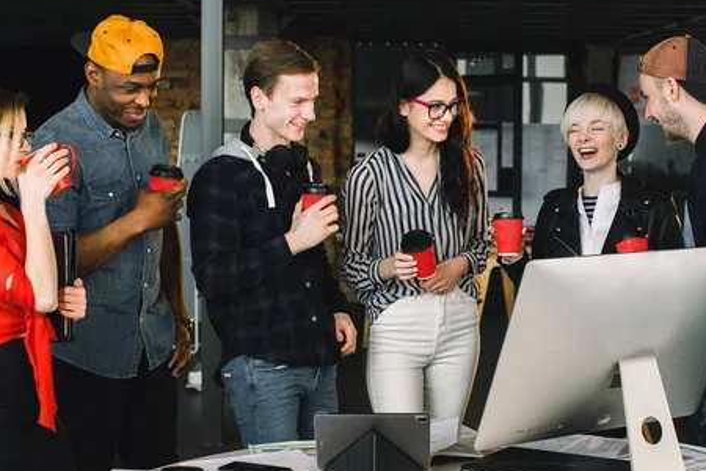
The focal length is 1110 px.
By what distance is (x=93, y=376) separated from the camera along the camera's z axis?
2869 millimetres

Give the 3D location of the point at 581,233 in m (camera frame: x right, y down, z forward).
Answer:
(0.70, -0.01, 3.39)

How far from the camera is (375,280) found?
315cm

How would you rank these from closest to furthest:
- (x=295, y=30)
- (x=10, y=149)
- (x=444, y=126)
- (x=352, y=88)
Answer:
1. (x=10, y=149)
2. (x=444, y=126)
3. (x=295, y=30)
4. (x=352, y=88)

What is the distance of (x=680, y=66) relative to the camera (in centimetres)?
298

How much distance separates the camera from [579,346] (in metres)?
2.11

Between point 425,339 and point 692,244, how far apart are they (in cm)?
78

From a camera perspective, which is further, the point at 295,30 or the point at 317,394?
the point at 295,30

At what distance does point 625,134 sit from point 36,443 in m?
1.96

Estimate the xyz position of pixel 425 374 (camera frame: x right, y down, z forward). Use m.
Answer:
(0.21, 0.40, 3.18)

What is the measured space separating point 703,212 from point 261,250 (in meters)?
1.14

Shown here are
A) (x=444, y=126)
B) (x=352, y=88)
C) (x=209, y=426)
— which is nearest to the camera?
(x=444, y=126)

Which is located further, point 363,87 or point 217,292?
point 363,87

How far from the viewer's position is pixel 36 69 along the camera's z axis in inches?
512

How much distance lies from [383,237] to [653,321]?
1176mm

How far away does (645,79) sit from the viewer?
3069 mm

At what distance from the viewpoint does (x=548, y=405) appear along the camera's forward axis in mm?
2172

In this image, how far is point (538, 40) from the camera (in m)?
11.6

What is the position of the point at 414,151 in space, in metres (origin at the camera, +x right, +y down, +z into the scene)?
(0.18, -0.24, 3.23)

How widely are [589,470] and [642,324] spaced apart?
1.18 feet

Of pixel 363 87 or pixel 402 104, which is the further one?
pixel 363 87

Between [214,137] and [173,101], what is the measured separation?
5.50 m

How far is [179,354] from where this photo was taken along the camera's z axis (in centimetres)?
312
